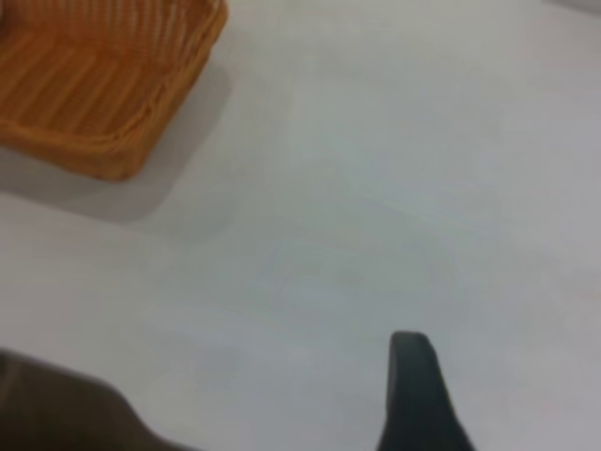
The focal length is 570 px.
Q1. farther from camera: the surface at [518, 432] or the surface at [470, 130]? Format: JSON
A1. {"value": "surface at [470, 130]"}

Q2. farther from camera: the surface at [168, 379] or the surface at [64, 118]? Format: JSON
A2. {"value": "surface at [64, 118]"}

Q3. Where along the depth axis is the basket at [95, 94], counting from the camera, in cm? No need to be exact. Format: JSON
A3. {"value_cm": 53}

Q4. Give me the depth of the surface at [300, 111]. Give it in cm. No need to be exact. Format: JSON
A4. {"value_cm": 55}

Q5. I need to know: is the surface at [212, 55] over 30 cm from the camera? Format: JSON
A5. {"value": true}

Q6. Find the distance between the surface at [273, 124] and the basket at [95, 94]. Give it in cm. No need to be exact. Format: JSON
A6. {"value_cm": 17}

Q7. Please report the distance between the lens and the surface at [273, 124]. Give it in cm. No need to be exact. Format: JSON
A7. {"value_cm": 54}

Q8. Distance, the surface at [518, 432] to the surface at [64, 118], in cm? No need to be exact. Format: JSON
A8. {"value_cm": 46}

